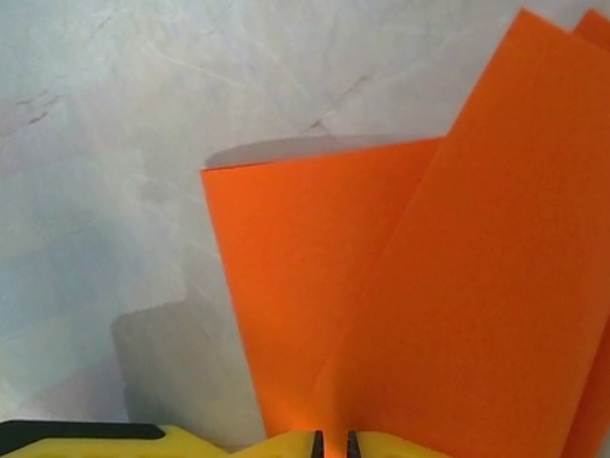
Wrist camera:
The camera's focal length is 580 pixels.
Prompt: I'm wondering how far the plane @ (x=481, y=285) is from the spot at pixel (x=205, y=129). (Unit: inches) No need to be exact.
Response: 2in

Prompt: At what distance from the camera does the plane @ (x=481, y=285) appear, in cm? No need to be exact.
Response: 7cm

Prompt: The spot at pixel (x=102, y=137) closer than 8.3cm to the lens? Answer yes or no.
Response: no

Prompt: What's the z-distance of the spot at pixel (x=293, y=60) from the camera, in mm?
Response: 83mm

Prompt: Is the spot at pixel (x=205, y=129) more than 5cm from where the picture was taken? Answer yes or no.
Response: yes

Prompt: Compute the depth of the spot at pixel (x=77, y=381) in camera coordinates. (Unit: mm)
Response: 166mm

